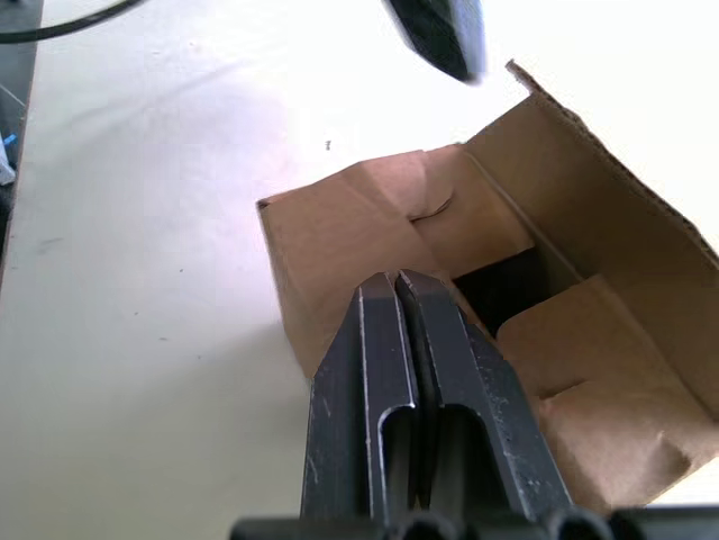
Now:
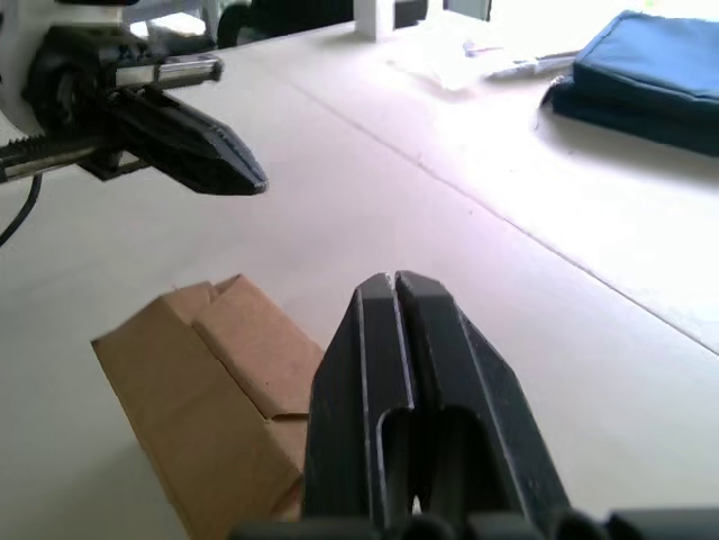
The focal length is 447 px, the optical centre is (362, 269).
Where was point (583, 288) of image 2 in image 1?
out of view
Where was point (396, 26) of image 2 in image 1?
out of view
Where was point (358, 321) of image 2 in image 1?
on the gripper
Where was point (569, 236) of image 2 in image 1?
out of view
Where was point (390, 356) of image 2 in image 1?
on the gripper
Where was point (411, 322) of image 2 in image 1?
on the gripper
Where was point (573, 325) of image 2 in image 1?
out of view
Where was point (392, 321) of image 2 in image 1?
on the gripper
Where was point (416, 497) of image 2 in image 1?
on the gripper
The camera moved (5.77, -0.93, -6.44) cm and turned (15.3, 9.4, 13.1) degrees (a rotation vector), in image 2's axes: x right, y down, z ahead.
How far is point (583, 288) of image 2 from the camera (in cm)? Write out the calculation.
Same point in image 1: out of view, so can't triangulate
Estimated depth ~ 27.4 cm
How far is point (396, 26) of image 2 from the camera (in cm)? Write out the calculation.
Same point in image 1: out of view, so can't triangulate
Estimated depth ~ 65.6 cm
